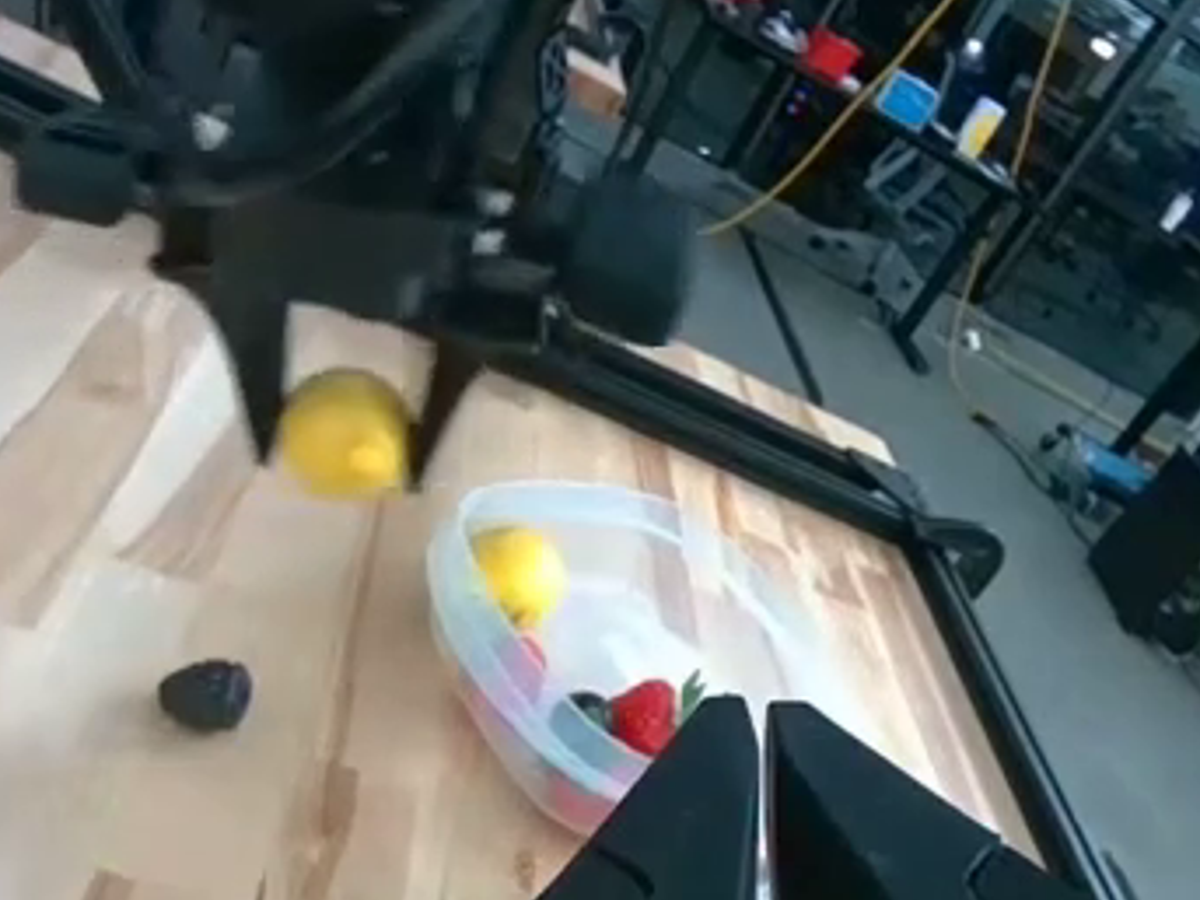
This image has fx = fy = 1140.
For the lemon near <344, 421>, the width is 3.9 cm.
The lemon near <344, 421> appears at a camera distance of 34.6 cm.
